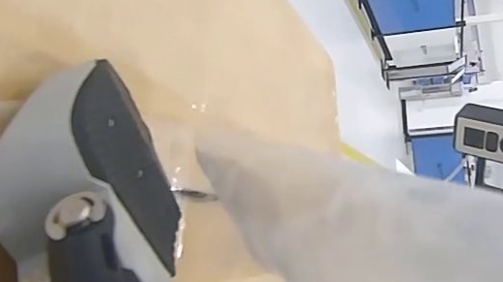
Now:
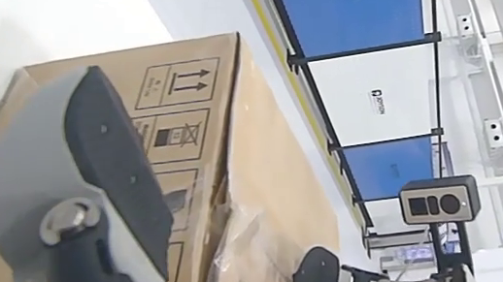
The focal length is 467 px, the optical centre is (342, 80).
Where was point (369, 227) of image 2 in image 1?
[388, 60]
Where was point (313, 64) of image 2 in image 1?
out of view
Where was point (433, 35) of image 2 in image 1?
out of view
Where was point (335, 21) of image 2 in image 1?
out of view
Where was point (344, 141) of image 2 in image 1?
out of view
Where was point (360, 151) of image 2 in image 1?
out of view
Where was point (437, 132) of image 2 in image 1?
out of view
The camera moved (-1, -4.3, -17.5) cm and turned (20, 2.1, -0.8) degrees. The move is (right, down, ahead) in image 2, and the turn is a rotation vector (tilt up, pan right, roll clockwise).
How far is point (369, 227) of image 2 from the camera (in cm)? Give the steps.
In image 1: (388, 60)
Lens distortion: small
Corrected for the turn = (388, 60) rotated by (-20, -2.1, 0.8) degrees = (371, 228)
Disparity in x = 371 − 369 = 2 px, too small to triangulate
Depth ≈ 554.6 cm
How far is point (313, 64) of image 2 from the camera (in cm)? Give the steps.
In image 1: out of view, so can't triangulate
Depth ≈ 358.3 cm
